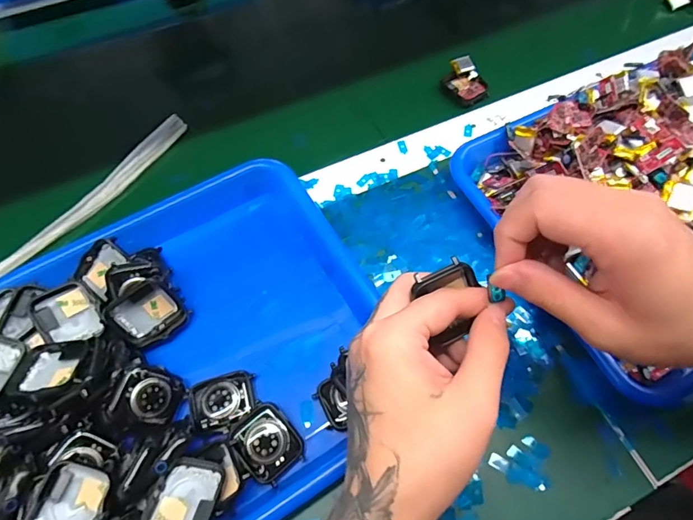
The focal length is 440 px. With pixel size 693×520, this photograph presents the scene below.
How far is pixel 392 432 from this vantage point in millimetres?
187

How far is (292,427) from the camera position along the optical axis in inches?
11.55

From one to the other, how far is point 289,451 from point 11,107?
2764 millimetres

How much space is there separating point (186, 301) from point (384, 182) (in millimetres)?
193

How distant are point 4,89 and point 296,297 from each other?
8.705ft

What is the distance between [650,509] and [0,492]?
0.476 meters

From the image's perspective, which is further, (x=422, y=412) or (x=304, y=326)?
(x=304, y=326)

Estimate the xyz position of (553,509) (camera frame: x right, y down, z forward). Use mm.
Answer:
(131, 157, 264)

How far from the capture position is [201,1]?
0.570m

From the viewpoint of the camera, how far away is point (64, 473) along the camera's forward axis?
0.271 meters

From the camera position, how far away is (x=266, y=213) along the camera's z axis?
37.8 centimetres

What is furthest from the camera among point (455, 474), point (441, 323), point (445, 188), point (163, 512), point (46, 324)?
point (445, 188)

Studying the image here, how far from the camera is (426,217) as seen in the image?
37.7cm

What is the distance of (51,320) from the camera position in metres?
0.319

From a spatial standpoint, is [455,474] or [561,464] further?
[561,464]

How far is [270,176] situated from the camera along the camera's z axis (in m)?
0.377

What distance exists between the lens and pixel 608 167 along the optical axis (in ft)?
1.093

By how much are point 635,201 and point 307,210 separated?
233mm

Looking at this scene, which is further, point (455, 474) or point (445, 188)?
point (445, 188)

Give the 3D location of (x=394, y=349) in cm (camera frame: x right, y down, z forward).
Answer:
(2.2, 4.0, 19.4)

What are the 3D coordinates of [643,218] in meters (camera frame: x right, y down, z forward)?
(0.124, -0.018, 0.174)

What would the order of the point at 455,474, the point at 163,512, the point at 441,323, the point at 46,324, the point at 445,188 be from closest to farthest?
the point at 455,474
the point at 441,323
the point at 163,512
the point at 46,324
the point at 445,188

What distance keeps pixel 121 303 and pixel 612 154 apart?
38.2 cm
